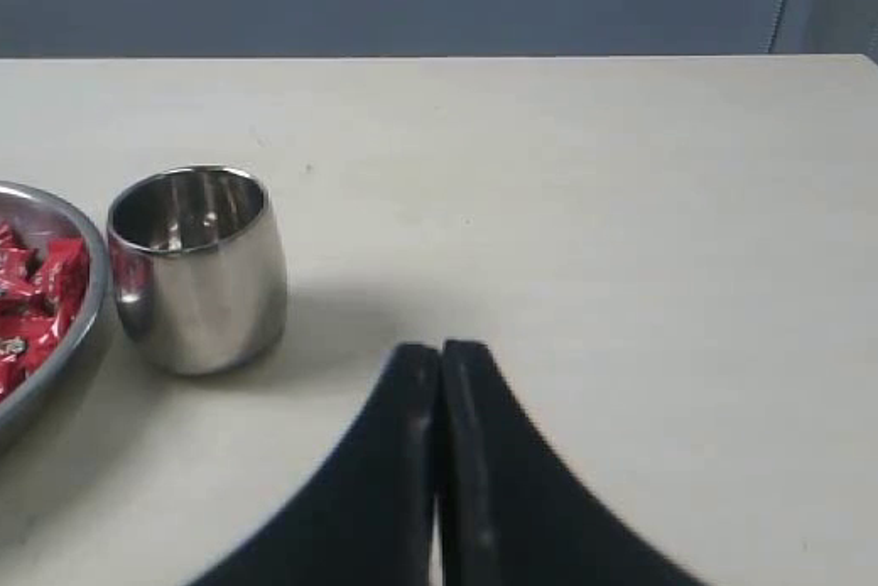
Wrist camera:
The TCP must translate sideways to align with the small steel cup, by 9.5 centimetres left.
The small steel cup appears at a camera distance of 33.3 centimetres.
Laterally, the steel bowl at (36, 213) lies away from the gripper tips by 20.6 centimetres left.
